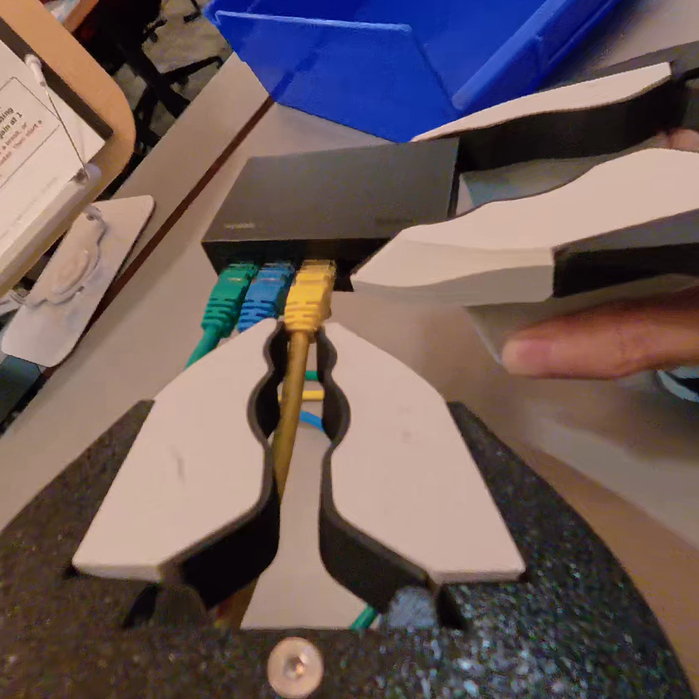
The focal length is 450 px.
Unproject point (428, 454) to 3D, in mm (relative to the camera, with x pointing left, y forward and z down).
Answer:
(-13, 83, 19)

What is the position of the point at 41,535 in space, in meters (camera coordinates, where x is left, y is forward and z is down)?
(0.046, 0.061, 0.028)

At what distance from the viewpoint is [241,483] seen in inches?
2.87

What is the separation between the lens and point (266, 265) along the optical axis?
154 mm

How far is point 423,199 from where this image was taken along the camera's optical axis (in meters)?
0.145

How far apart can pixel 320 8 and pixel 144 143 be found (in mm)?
1714

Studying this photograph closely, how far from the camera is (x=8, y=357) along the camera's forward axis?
18.98 inches

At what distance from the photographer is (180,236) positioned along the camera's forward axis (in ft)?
1.433

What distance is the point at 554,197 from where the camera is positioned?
12.1 centimetres

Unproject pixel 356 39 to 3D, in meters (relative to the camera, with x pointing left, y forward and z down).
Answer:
(-0.001, 0.273, -0.183)

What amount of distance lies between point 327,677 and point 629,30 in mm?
399

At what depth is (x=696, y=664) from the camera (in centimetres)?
16.3

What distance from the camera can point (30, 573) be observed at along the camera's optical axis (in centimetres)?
5.6

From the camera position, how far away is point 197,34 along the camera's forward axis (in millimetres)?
2833
